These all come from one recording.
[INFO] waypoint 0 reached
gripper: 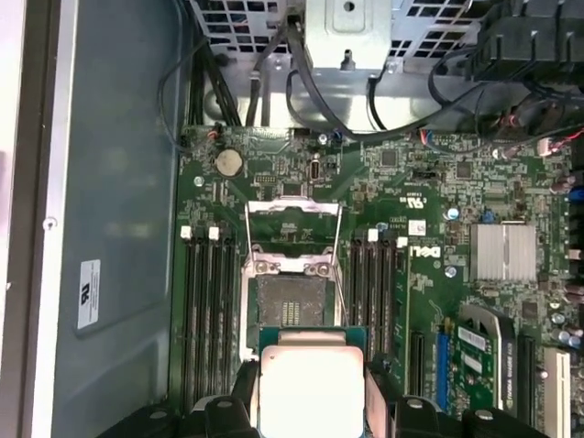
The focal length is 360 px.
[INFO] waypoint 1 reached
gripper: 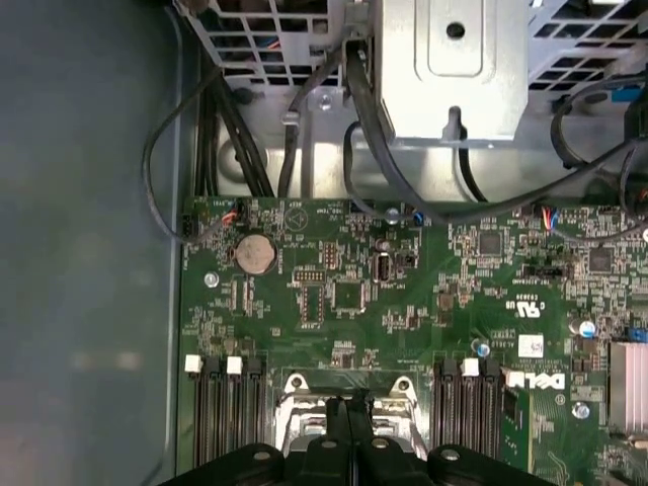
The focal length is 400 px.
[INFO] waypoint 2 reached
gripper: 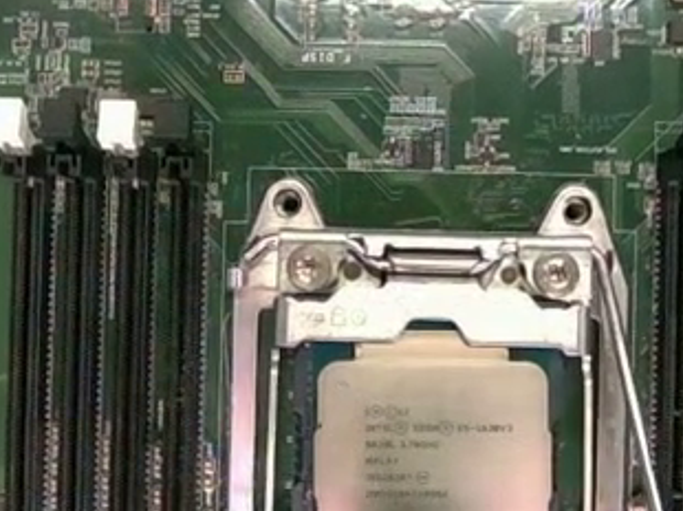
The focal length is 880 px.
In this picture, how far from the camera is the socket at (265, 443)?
approx. 0.169m
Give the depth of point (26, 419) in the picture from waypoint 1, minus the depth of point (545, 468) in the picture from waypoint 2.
-0.052m
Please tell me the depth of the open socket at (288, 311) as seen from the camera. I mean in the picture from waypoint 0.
approx. 0.273m
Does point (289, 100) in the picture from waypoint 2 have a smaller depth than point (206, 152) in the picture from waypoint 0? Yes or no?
yes
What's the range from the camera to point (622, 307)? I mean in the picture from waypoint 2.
approx. 0.168m
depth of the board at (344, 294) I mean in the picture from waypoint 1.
approx. 0.213m
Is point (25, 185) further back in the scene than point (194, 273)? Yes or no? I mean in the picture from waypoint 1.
no
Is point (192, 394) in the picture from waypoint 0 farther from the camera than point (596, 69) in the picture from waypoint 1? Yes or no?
yes
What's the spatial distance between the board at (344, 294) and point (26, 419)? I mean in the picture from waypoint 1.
approx. 0.141m
